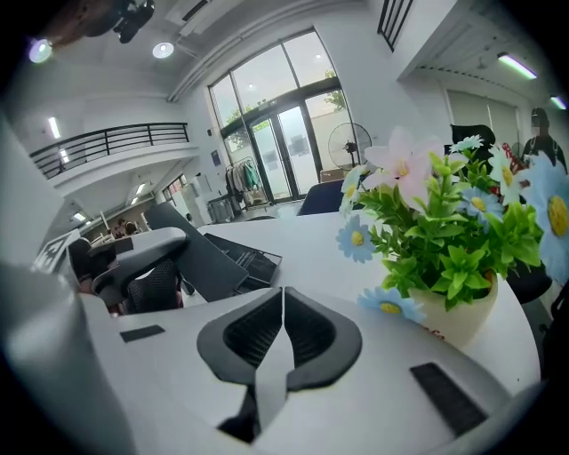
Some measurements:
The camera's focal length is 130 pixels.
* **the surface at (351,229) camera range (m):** 0.1
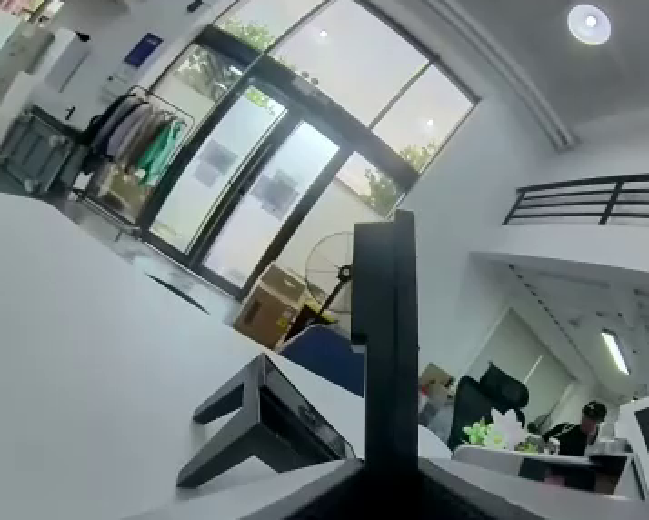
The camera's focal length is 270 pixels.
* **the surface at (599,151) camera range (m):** 2.5
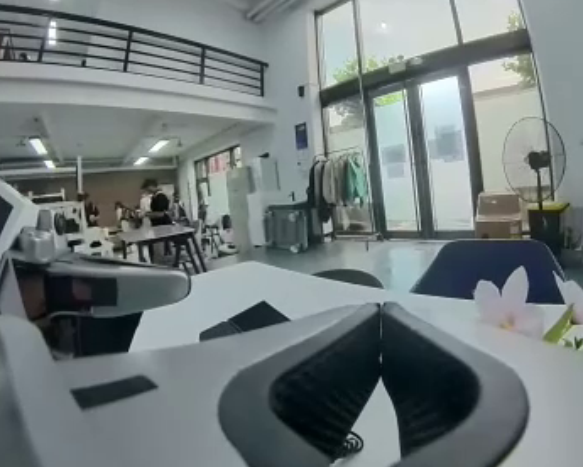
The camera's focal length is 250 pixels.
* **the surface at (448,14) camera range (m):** 2.2
